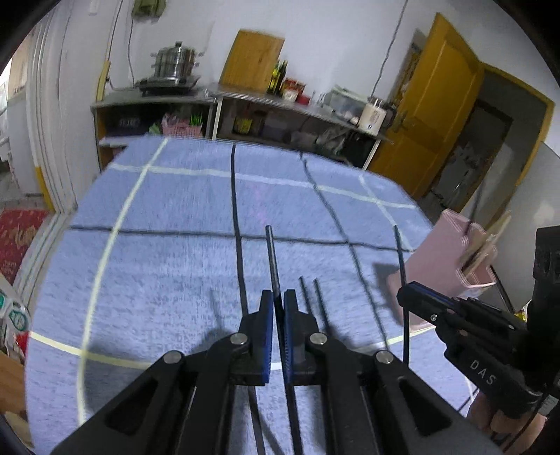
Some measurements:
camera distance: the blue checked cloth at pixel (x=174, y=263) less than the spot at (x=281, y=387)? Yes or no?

no

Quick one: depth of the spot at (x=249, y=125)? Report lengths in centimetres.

approximately 130.8 cm

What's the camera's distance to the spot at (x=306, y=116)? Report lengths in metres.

approximately 1.365 m

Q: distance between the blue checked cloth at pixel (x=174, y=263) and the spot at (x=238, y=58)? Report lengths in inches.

approximately 57.4 in

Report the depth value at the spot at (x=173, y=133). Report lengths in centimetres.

approximately 95.3 cm

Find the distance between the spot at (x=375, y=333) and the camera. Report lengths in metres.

approximately 0.225 m

